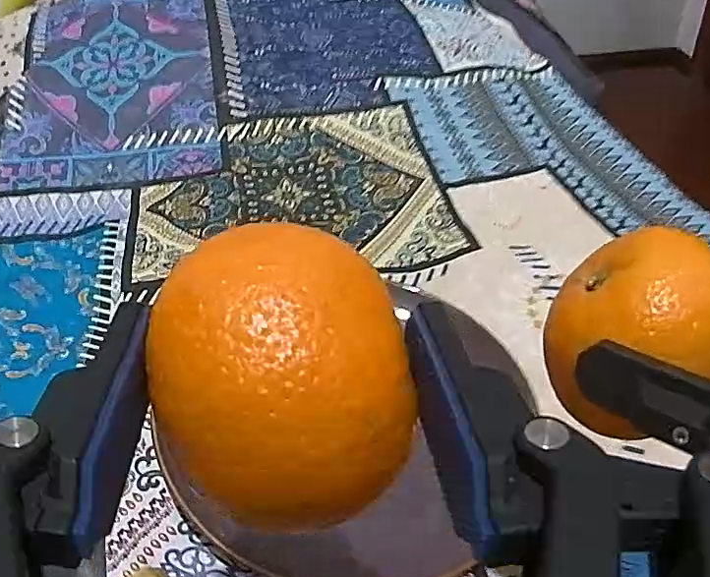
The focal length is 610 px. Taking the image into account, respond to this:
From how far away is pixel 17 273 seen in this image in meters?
0.388

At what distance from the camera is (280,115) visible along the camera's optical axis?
501 mm

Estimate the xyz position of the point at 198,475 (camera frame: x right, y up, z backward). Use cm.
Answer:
(-2.6, -3.3, -9.8)

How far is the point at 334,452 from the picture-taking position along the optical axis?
0.095 m

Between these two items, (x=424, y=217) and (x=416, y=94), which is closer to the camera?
(x=424, y=217)

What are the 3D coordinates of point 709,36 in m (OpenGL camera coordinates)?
(1.356, 0.844, -1.833)

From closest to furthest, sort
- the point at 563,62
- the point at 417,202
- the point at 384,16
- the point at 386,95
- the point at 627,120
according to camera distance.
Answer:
the point at 417,202
the point at 386,95
the point at 384,16
the point at 563,62
the point at 627,120

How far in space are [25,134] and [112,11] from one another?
169 millimetres

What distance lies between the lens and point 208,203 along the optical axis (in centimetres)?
43.8

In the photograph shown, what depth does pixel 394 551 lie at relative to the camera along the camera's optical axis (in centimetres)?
25.4

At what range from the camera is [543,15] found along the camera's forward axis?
1.685 m

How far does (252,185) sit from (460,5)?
396 millimetres

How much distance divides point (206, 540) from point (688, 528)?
23.0 centimetres

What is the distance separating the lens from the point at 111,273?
376mm

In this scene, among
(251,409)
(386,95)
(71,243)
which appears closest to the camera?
(251,409)

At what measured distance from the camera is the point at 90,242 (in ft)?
1.335

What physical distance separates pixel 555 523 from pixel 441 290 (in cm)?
32.6

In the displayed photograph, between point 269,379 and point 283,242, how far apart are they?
0.027 m

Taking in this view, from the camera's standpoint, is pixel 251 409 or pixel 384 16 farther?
pixel 384 16

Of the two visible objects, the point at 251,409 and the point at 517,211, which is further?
the point at 517,211

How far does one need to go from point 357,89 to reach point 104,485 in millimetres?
493

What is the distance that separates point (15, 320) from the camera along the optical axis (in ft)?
1.105

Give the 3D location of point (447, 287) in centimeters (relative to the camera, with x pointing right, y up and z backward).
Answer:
(6.0, 0.0, -39.1)
